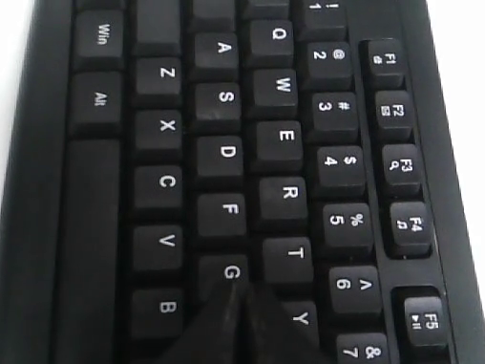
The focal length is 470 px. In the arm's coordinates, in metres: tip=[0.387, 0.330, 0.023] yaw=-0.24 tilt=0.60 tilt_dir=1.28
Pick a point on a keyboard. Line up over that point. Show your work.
Keyboard: pixel (203, 142)
Spot straight below the gripper: (239, 339)
Gap right in the image ≈ -0.011 m
Gap up in the image ≈ 0.059 m
Image right, in the arm's axes = (cos(yaw), sin(yaw)) = (cos(-0.24), sin(-0.24)) = (0.971, -0.238)
Image up, in the arm's axes = (-sin(yaw), cos(yaw)) = (0.238, 0.971)
Move = gap right × image right + gap up × image up = -0.011 × (0.971, -0.238) + 0.059 × (0.238, 0.971) = (0.003, 0.060) m
New position = tip + move = (0.387, 0.330) + (0.003, 0.060) = (0.390, 0.390) m
Length of the move = √(0.003² + 0.060²) = 0.060 m
Already lined up (within 0.02 m)? 0.060 ≥ 0.02, so no
